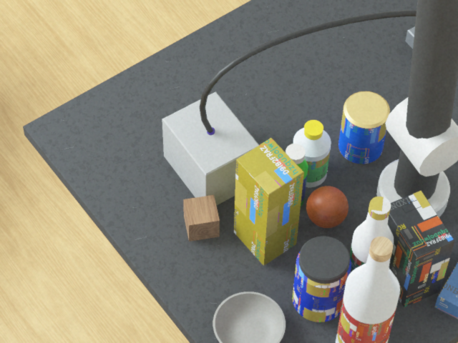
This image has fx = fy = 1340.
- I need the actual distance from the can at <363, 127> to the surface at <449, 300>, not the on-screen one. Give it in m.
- approximately 0.31 m
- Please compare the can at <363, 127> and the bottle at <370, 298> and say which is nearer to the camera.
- the bottle
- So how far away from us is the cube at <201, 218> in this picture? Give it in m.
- approximately 2.09 m
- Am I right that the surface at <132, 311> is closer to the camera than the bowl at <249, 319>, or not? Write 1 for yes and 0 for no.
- 0
